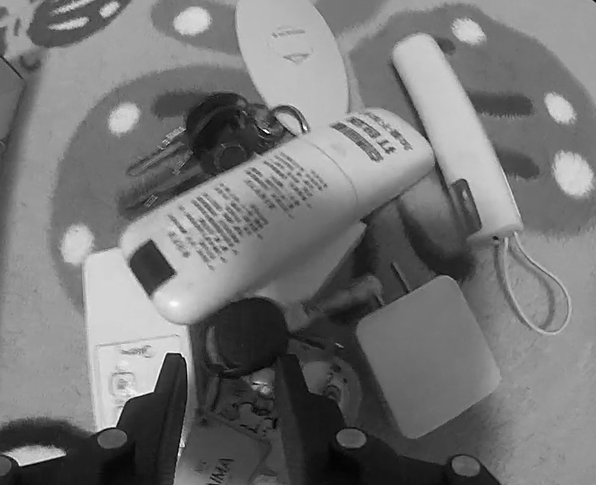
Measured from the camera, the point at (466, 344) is 0.13 m away.
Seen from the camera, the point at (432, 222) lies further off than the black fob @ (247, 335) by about 0.06 m.
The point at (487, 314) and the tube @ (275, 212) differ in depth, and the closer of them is the tube @ (275, 212).
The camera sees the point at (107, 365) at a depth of 0.14 m.
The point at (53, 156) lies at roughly 0.19 m from the camera.
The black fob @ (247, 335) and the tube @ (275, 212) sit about 0.04 m from each other.
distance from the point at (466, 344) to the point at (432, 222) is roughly 0.06 m
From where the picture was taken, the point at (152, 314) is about 0.15 m away.
